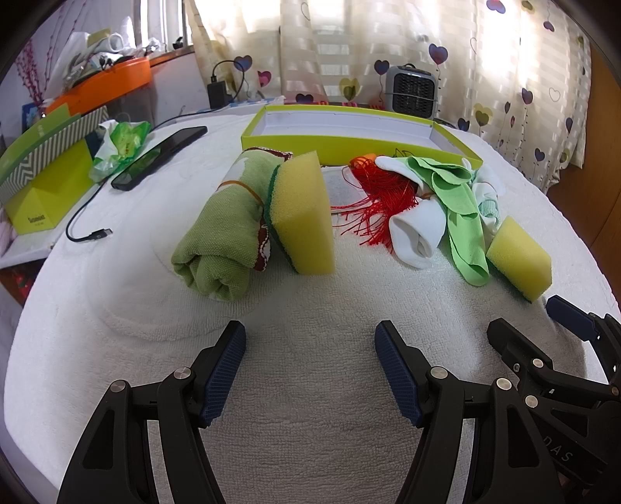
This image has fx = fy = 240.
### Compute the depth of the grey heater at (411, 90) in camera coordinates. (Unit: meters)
0.381 meters

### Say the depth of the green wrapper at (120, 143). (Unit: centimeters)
28.6 centimeters

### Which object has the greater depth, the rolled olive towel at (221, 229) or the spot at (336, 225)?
the spot at (336, 225)

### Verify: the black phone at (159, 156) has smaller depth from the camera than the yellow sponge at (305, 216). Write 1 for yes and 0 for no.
0

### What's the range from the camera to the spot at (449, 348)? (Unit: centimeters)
11.0 centimeters

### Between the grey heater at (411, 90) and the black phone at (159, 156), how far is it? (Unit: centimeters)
49.6 centimeters

